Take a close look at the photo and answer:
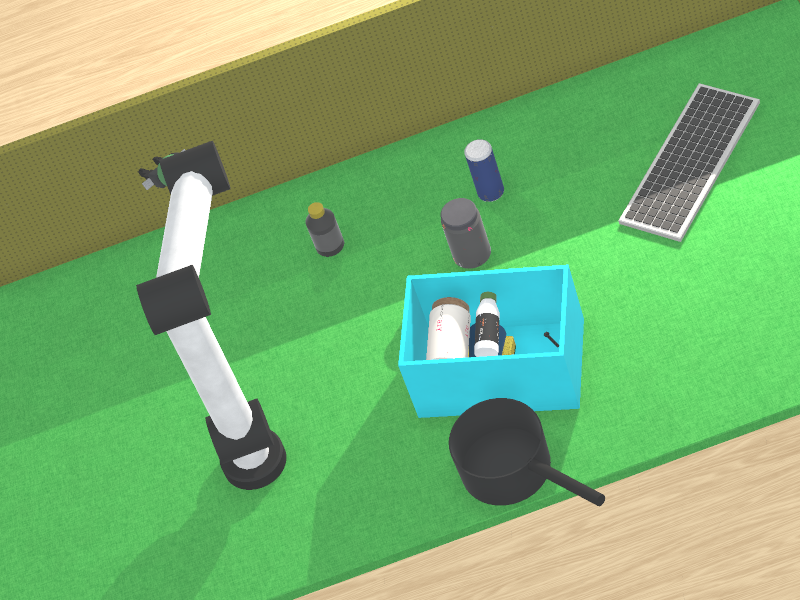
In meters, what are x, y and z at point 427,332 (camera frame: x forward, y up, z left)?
(4.959, -0.061, -0.051)

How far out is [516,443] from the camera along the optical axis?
479.1 centimetres

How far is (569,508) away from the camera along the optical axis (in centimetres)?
552.1

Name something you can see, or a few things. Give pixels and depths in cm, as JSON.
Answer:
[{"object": "bottle", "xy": [487, 326], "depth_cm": 478.2}]

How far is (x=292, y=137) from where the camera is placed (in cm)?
519.7

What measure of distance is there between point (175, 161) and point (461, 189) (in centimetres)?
74.6

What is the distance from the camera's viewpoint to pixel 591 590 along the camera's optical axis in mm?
5394

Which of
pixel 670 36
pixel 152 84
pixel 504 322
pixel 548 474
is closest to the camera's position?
pixel 548 474

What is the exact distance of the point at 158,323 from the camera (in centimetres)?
442.4

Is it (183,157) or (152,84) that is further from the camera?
(152,84)

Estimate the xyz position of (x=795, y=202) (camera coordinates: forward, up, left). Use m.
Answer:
(4.977, 0.183, -0.742)

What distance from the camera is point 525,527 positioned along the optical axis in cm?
551.8

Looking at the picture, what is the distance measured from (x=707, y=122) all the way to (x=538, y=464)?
86.4 centimetres

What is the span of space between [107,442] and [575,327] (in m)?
0.916

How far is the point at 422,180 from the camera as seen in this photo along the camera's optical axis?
5.211 m

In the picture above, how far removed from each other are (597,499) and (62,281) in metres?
1.297

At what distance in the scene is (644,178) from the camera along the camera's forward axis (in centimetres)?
507.3

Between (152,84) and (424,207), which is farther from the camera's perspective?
(152,84)
